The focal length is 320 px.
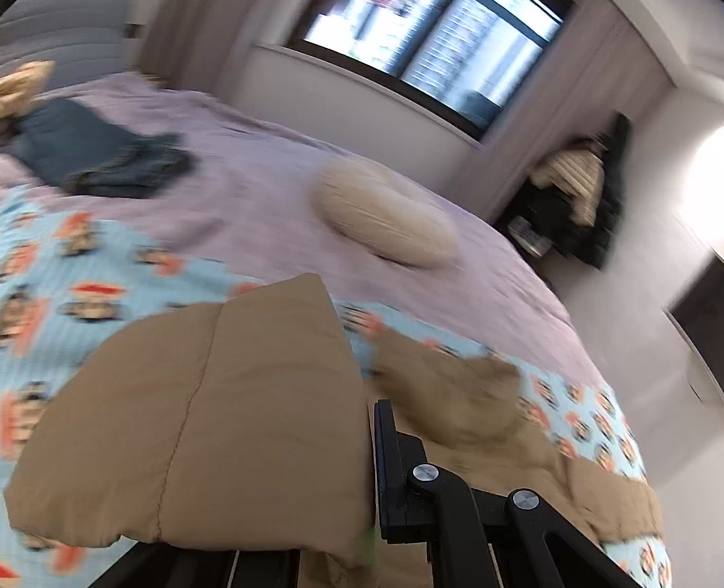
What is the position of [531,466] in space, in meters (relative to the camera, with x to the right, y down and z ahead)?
(0.232, 0.229, 0.345)

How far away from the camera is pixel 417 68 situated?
1.582 meters

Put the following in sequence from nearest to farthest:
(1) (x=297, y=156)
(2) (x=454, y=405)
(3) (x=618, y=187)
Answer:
(2) (x=454, y=405) → (1) (x=297, y=156) → (3) (x=618, y=187)

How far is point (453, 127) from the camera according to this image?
1.596 m

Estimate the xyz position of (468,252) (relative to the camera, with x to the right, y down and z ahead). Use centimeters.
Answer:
(32.4, -13.1, 94.0)

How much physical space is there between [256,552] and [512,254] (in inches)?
52.57

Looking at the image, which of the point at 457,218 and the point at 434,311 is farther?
the point at 457,218

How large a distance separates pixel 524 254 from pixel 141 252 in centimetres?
195.1

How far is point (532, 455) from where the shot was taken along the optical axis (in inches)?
13.88

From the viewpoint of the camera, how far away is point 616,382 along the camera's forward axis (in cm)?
125.7

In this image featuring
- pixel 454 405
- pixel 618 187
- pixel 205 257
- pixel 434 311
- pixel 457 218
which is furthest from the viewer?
pixel 618 187

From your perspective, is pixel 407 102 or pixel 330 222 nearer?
pixel 330 222

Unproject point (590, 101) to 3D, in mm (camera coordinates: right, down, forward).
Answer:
(1330, -1193, 1278)

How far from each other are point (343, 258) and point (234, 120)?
87.5cm

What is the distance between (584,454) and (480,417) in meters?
0.342

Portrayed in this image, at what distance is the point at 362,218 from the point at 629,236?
176.6 cm

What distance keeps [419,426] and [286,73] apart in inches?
70.05

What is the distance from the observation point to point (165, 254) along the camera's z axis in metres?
0.349

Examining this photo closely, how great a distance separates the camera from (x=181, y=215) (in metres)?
0.456

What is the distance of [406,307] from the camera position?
543 mm

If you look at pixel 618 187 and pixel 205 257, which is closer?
pixel 205 257

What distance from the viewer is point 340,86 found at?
4.785ft

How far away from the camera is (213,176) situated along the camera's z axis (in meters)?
0.612
